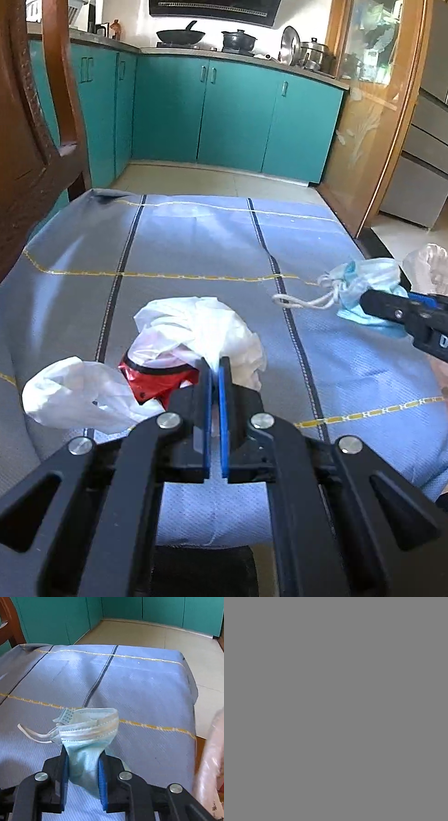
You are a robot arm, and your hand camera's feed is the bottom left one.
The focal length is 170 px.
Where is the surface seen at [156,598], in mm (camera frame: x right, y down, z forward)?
(482, -1045, 1306)

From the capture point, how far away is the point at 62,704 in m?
0.245

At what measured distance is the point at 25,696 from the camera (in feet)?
0.865

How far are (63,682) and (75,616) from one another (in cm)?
106.3

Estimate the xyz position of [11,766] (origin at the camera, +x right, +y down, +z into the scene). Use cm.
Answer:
(-12.5, 7.7, 17.3)

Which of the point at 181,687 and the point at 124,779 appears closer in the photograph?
the point at 124,779

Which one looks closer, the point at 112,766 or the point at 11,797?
the point at 11,797

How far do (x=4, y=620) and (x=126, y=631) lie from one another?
128.2 centimetres

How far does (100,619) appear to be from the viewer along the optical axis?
154.7cm

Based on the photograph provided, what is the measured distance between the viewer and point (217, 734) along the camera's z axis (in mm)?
139

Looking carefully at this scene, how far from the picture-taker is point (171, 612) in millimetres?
1366

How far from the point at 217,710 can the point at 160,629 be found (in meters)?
1.025

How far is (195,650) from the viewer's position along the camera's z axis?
4.042 feet

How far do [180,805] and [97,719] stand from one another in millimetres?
74

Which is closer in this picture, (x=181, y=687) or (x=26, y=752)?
(x=26, y=752)

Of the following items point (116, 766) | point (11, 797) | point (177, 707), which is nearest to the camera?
point (11, 797)

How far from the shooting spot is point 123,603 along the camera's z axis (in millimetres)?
1435

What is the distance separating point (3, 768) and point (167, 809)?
0.648 feet

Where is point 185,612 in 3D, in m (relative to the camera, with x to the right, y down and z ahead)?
(0.770, -0.920, 1.309)

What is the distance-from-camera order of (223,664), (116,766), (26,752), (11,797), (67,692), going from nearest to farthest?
(11,797)
(116,766)
(26,752)
(67,692)
(223,664)

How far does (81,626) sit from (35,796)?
4.564 ft

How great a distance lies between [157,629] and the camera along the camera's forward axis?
4.836ft

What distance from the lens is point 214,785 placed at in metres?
0.106
